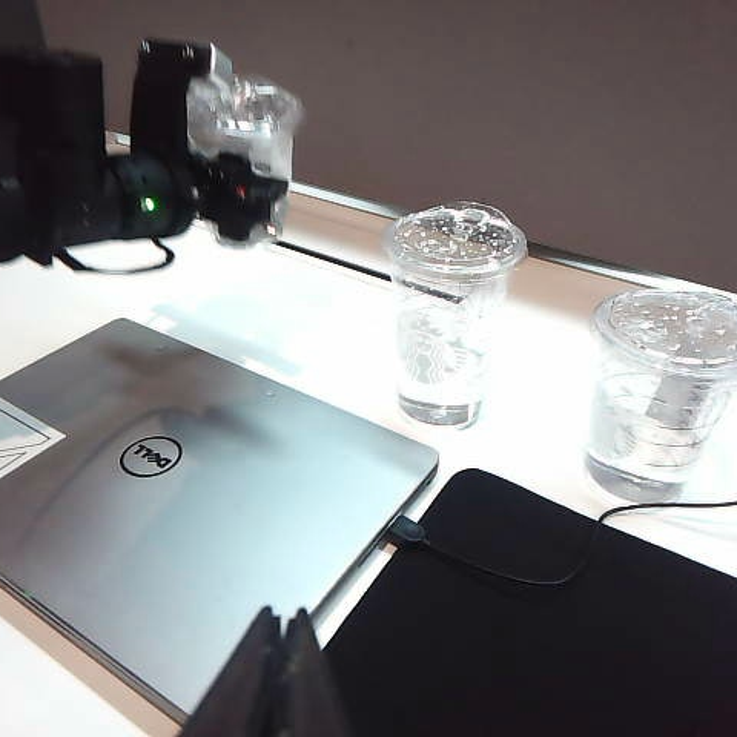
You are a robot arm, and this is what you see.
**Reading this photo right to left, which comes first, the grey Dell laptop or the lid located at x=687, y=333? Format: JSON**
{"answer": "the lid"}

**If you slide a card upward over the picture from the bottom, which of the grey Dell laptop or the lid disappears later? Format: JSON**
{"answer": "the lid"}

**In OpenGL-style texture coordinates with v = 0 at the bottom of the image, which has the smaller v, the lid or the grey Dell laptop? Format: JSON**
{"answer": "the grey Dell laptop"}

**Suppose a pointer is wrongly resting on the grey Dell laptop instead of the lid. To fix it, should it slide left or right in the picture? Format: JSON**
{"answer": "right"}

